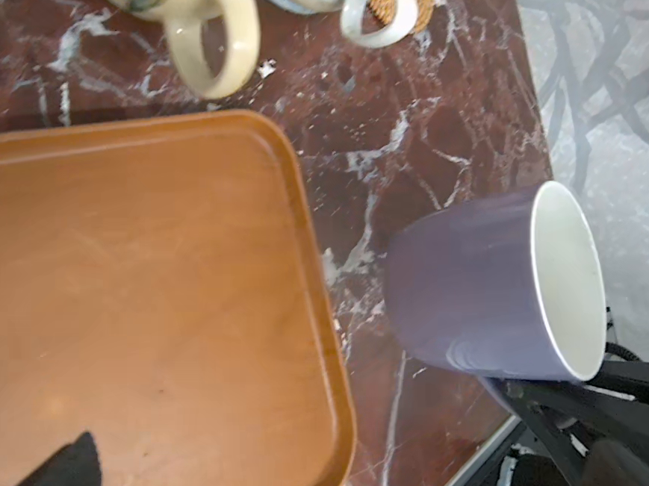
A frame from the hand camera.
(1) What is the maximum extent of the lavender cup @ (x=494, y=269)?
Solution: About 4.5 in.
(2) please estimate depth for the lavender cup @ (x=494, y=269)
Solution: About 8.9 in.
